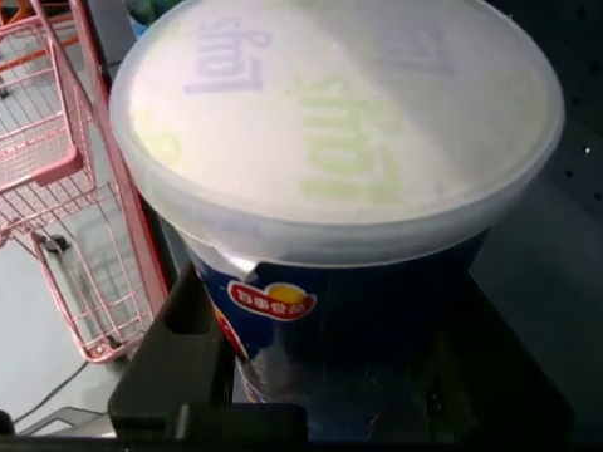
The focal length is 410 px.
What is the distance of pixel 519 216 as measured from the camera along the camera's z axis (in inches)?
12.24

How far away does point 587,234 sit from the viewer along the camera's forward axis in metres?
0.293

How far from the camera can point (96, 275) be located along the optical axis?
1366 millimetres

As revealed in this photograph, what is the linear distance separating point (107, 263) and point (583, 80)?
1.400 metres

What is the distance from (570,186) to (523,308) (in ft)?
0.330

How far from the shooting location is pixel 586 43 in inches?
10.35

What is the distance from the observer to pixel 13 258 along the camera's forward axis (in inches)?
56.92

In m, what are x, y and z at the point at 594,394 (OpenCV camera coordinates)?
(0.165, 0.095, 0.241)

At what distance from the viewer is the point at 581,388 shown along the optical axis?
0.800 ft

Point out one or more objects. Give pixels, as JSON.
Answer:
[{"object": "pink cart", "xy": [19, 188]}, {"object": "white lid", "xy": [339, 119]}]

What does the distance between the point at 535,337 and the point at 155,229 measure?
0.885 ft

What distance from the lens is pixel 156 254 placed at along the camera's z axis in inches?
11.85

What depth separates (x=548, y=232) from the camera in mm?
299

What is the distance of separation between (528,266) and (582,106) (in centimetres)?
11.0

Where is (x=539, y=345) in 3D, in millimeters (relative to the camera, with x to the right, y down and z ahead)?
(144, 73, 257)
